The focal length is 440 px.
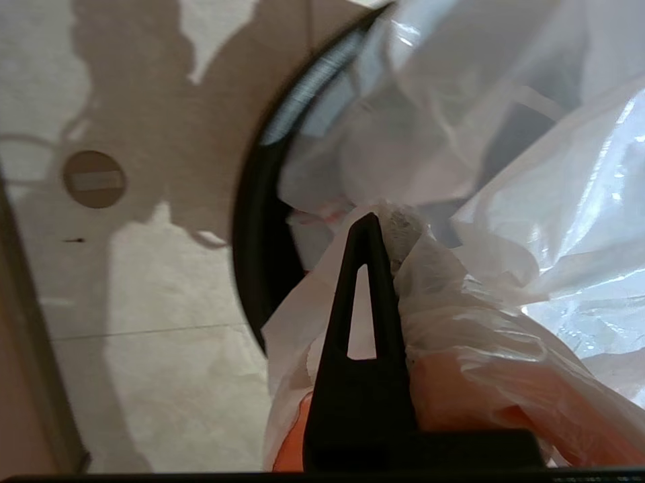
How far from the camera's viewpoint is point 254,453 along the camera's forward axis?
0.608 meters

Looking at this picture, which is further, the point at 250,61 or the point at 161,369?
the point at 161,369

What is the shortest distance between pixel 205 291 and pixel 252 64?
0.769ft

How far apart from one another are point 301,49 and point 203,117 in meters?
0.109

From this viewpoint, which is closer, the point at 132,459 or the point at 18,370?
the point at 18,370

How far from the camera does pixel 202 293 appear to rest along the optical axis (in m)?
0.473

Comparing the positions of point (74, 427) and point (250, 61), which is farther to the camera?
point (74, 427)

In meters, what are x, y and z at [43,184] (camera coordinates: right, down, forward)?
(-0.251, -0.051, 0.405)

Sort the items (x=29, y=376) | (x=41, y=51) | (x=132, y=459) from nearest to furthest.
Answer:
(x=41, y=51) < (x=29, y=376) < (x=132, y=459)

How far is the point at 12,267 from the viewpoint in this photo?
42.5 cm

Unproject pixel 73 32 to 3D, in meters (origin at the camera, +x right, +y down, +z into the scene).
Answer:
(-0.202, -0.170, 0.365)

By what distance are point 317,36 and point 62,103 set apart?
0.749 ft

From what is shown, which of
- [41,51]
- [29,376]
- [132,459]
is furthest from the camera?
[132,459]

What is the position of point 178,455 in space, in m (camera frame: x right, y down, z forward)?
(-0.192, 0.288, 0.588)

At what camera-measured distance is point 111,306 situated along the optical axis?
18.27 inches

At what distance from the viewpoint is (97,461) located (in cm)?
57.3

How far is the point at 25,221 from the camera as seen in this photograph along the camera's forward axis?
1.364 ft

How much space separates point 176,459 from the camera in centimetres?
59.0

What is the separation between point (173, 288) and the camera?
0.466 m

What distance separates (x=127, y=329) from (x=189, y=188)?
6.89 inches

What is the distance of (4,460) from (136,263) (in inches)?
8.54

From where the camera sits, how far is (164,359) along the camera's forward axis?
20.08 inches

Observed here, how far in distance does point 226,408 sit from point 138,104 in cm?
38.3
